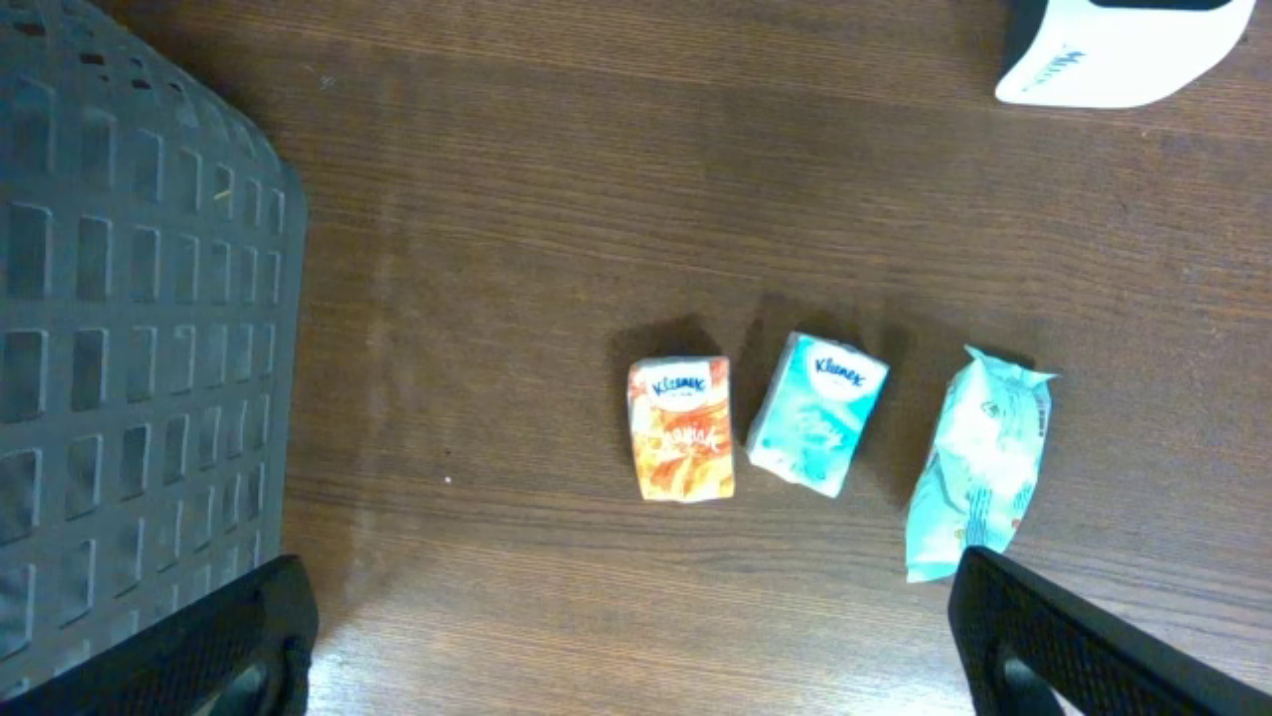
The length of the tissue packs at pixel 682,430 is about 0.078 m.
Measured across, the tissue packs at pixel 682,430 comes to 0.053 m.
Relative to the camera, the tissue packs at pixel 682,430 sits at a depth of 0.346 m.
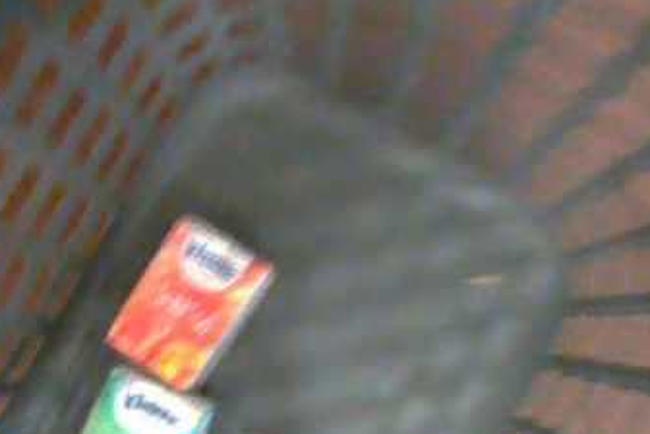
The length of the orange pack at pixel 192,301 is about 0.079 m.
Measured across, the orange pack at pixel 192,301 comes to 0.054 m.
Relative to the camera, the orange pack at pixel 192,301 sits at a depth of 0.312 m.
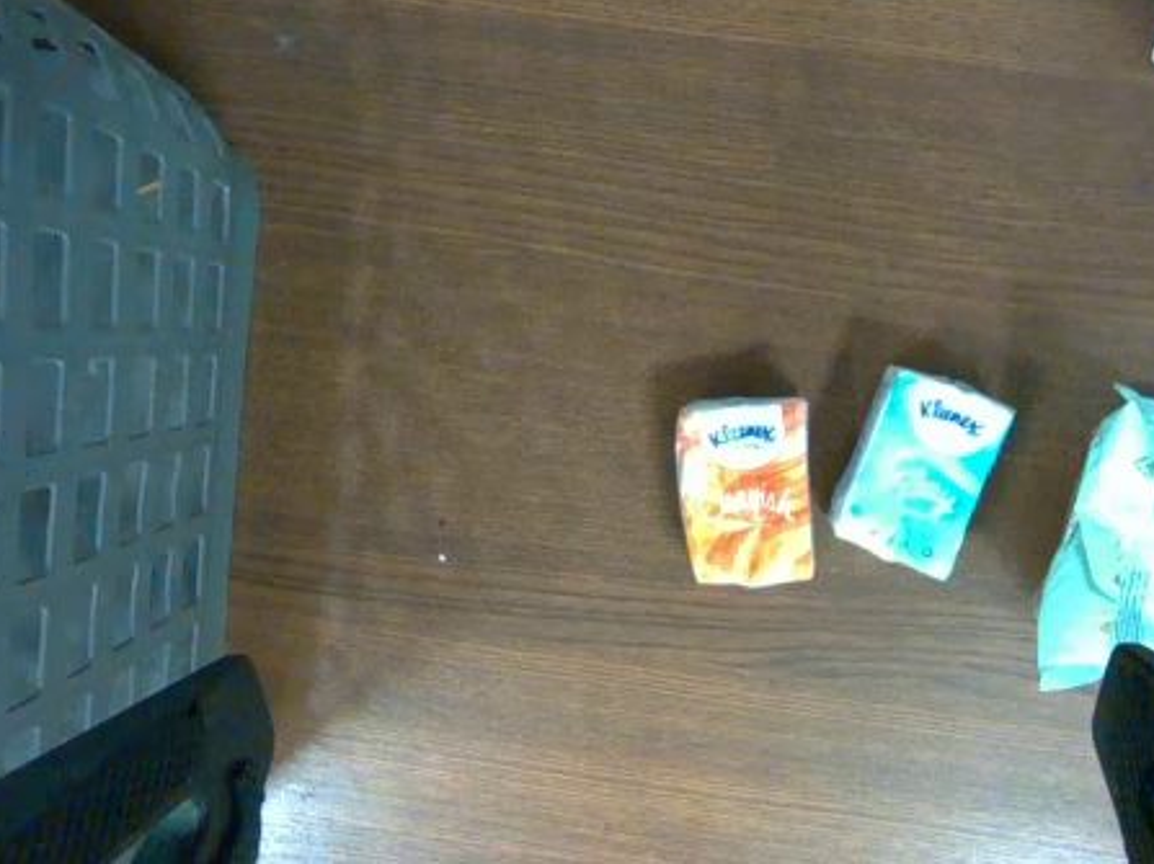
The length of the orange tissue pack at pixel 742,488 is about 0.079 m.
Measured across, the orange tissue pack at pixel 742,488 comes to 0.053 m.
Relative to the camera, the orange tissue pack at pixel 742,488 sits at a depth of 0.347 m.
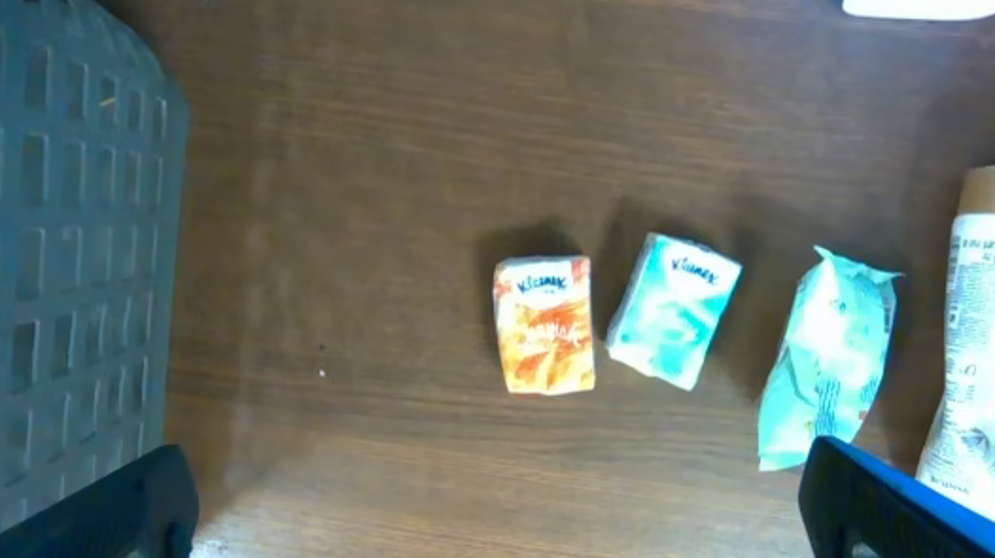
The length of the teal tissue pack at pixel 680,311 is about 0.078 m.
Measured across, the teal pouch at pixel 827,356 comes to 0.058 m.
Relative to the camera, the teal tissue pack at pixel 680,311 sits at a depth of 0.339 m.
